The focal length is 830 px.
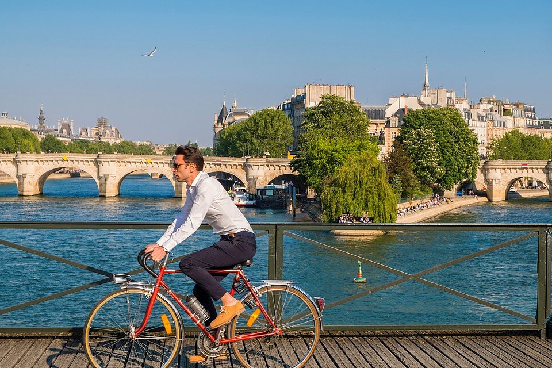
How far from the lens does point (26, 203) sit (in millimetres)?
57048

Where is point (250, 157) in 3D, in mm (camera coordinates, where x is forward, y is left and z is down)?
(68660, 2119, -2169)

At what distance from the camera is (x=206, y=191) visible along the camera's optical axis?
469 cm

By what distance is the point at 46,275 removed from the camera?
9.17 metres

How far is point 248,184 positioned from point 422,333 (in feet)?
205

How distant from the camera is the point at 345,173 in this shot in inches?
1466

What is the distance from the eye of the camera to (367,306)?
16964 millimetres

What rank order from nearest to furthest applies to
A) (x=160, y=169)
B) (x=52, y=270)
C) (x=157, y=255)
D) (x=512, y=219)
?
(x=157, y=255) → (x=52, y=270) → (x=512, y=219) → (x=160, y=169)

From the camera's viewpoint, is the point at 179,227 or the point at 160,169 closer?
the point at 179,227

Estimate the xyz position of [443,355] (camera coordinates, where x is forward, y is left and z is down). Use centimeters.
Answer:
(539, -109, 112)

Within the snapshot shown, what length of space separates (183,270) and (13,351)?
148cm

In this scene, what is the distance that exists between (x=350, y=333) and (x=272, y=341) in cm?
91

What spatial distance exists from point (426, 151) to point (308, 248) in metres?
47.5

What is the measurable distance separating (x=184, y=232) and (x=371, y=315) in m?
11.8

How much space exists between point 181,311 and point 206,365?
1868 millimetres

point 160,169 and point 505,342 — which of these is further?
point 160,169

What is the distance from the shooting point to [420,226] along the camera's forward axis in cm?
601

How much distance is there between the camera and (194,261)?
15.4ft

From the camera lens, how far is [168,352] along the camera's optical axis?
4.85m

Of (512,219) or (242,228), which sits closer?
(242,228)

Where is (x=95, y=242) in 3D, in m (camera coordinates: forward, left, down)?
(10.44, 2.26, 0.74)

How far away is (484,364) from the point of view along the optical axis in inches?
204

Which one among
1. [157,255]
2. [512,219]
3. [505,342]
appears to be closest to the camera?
[157,255]
